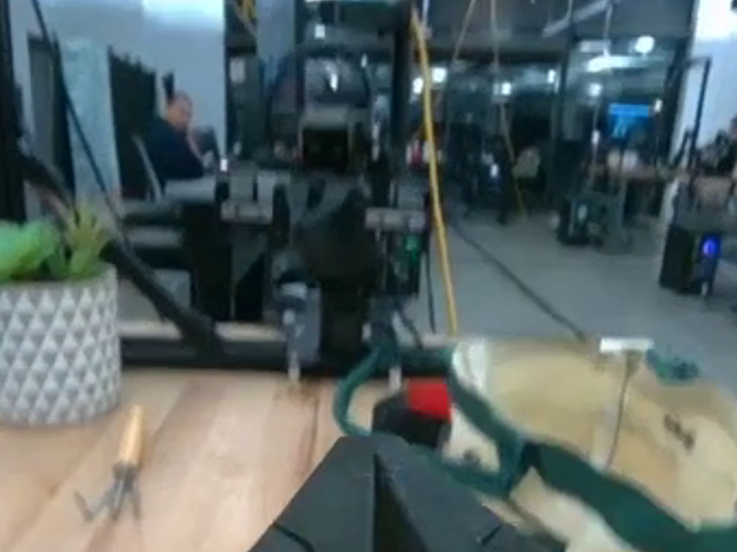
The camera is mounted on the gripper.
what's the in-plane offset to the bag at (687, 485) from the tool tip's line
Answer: Shift 172 mm to the right and 123 mm down.
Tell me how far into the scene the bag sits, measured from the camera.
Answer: Approximately 332 mm.
